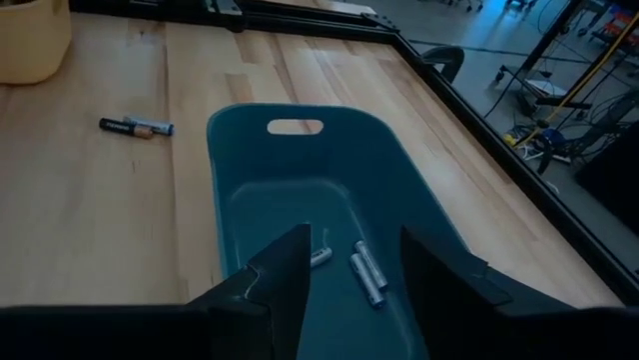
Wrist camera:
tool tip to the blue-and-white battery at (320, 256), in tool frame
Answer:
0.012 meters left, 0.086 meters down and 0.118 meters forward
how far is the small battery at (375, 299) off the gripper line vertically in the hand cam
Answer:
0.107 meters down
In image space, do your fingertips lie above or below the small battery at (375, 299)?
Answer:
Above
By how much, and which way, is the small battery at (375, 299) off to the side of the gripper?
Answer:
0.028 meters right
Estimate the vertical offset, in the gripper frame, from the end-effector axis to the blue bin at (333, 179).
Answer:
0.051 meters down
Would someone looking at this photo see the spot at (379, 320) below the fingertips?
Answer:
Yes
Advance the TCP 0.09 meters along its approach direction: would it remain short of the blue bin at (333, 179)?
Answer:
Yes
